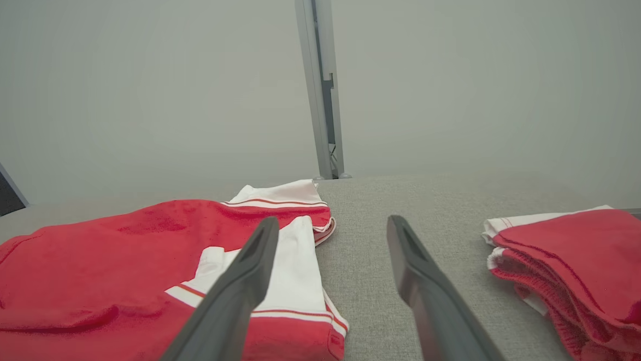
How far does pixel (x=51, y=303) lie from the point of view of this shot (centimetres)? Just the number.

24.8

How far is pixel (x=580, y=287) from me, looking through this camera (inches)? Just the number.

6.1

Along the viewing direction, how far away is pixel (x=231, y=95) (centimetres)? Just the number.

68.7

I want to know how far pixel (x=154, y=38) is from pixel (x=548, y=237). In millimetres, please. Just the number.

803

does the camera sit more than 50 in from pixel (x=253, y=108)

No

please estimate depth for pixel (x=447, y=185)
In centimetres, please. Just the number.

39.5

